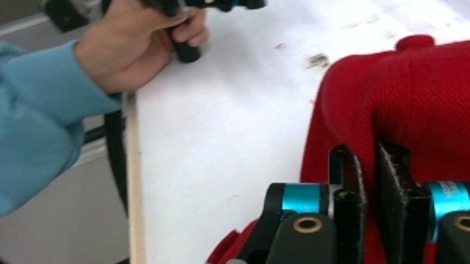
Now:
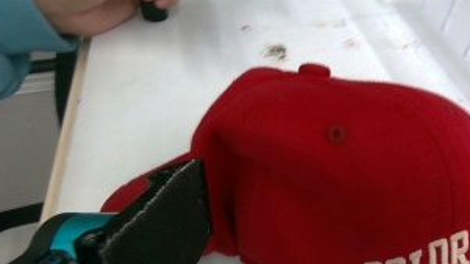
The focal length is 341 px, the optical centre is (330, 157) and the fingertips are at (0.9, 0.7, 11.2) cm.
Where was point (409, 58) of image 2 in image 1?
[457, 35]
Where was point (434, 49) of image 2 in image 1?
out of view
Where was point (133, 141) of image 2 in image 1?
[203, 180]
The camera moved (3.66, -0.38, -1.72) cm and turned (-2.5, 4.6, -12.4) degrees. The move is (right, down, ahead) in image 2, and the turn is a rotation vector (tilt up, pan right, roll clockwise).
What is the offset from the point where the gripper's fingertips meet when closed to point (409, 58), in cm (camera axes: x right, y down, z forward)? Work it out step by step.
Match in image 1: (457, 35)
Lens distortion: small
Without the rotation = (457, 35) rotated by (2.5, -4.6, 12.4) degrees = (453, 49)
Shift in x = 453 - 409 = 44 px
Pixels from centre = 453 - 330 = 123 px
Depth = (focal length × move right - pixels from centre × move ahead) / shift = (341 × 3.66 - 123 × (-1.72)) / 44 = (1248.06 - (-211.56)) / 44 = 1459.62 / 44 = 33.2 cm
Right of the camera = (x - centre x) × depth / focal length = (409 - 330) × 33.2 / 341 = 7.7 cm
Down from the camera = (y - centre y) × depth / focal length = (58 - 157) × 33.2 / 341 = -9.6 cm
Offset = (right, down, depth) - fingertips = (7.7, -9.6, 33.2) - (0.9, 0.7, 11.2) = (6.8, -10.3, 22.0) cm
Between the fingers? no
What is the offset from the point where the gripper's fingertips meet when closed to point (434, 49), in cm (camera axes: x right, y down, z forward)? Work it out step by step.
Match in image 1: out of view, so can't triangulate
Depth ≈ 32.9 cm
Right of the camera = (x - centre x) × depth / focal length = (434 - 330) × 32.9 / 341 = 10.0 cm
Down from the camera = (y - centre y) × depth / focal length = (49 - 157) × 32.9 / 341 = -10.4 cm
Offset = (right, down, depth) - fingertips = (10.0, -10.4, 32.9) - (0.9, 0.7, 11.2) = (9.1, -11.1, 21.7) cm
Between the fingers? no
